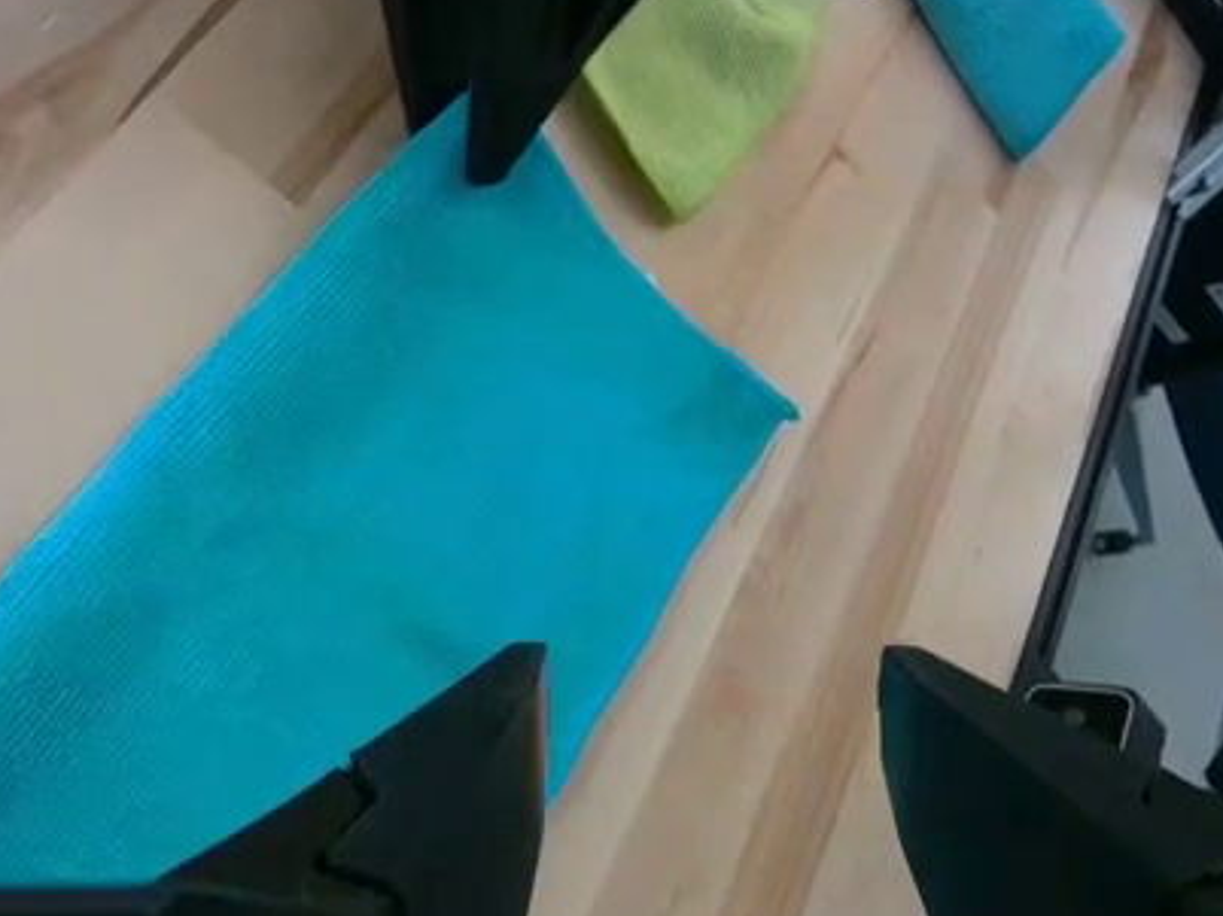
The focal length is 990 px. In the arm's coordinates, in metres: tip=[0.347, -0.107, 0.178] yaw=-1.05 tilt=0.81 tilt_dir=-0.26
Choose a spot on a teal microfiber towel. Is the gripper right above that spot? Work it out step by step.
Teal microfiber towel: at (424, 479)
Going straight down, the gripper lands at: (268, 694)
Gap right in the picture ≈ 0.038 m
Gap up in the picture ≈ 0.059 m
Picture right, in the arm's axes = (cos(yaw), sin(yaw)) = (cos(-1.05), sin(-1.05)) = (0.498, -0.867)
Picture up, in the arm's axes = (-sin(yaw), cos(yaw)) = (0.867, 0.498)
Move = gap right × picture right + gap up × picture up = 0.038 × (0.498, -0.867) + 0.059 × (0.867, 0.498) = (0.070, -0.004) m
Target = tip + move = (0.347, -0.107) + (0.070, -0.004) = (0.417, -0.111) m
Distance to move = √(0.070² + (-0.004)²) = 0.070 m
Lined up (within 0.02 m)? 0.070 ≥ 0.02, so no
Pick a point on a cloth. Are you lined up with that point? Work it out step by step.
Cloth: at (695, 74)
Going straight down, the gripper lands at: (268, 694)
Gap right in the picture ≈ 0.123 m
Gap up in the picture ≈ 0.208 m
Picture right, in the arm's axes = (cos(yaw), sin(yaw)) = (cos(-1.05), sin(-1.05)) = (0.498, -0.867)
Picture up, in the arm's axes = (-sin(yaw), cos(yaw)) = (0.867, 0.498)
Move = gap right × picture right + gap up × picture up = 0.123 × (0.498, -0.867) + 0.208 × (0.867, 0.498) = (0.242, -0.003) m
Target = tip + move = (0.347, -0.107) + (0.242, -0.003) = (0.589, -0.110) m
Distance to move = √(0.242² + (-0.003)²) = 0.242 m
Lined up (within 0.02 m)? 0.242 ≥ 0.02, so no
